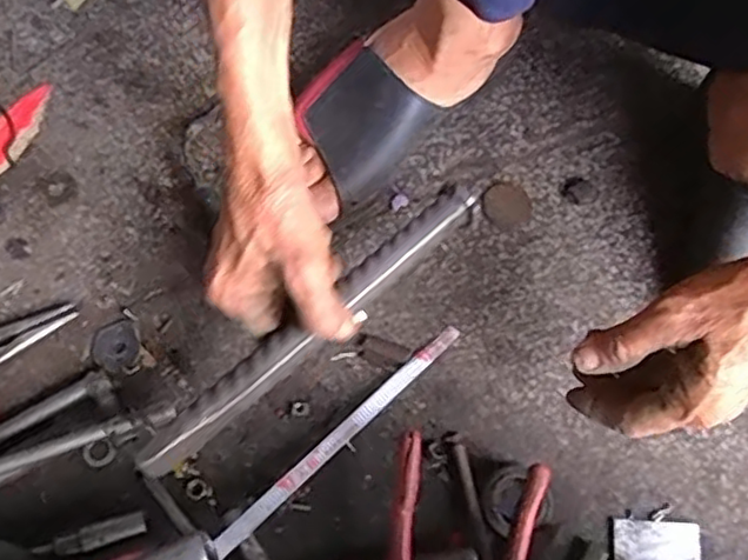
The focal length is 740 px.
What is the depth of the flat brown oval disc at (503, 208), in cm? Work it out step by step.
Opposite edges: (481, 205), (531, 205)
Actual size ~ 3.7 cm
Apparent size = 531 - 481 = 50 px
Distance from the camera = focal length * actual size / apparent size = 740 * 3.7 / 50 = 54.8 cm
